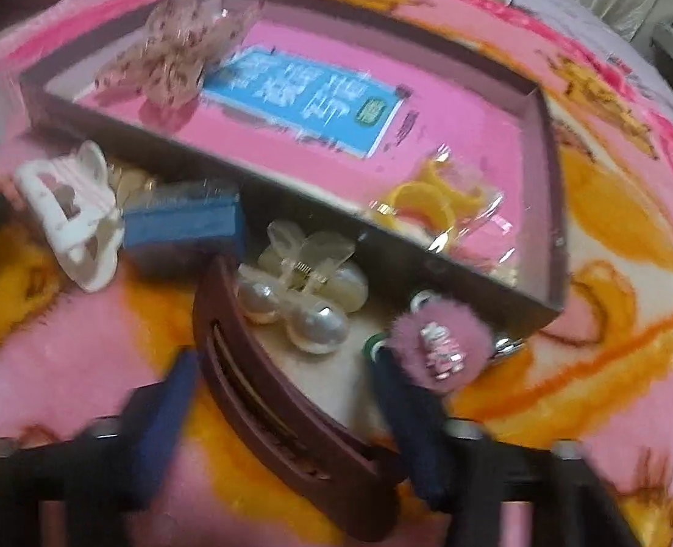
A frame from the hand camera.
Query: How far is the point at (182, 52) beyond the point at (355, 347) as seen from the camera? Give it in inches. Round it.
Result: ~2in
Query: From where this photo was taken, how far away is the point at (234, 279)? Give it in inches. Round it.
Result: ~5in
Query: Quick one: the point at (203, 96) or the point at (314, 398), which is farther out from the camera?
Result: the point at (203, 96)
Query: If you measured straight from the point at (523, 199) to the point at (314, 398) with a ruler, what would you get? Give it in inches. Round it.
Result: ~7in
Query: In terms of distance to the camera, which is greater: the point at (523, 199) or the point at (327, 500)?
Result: the point at (523, 199)
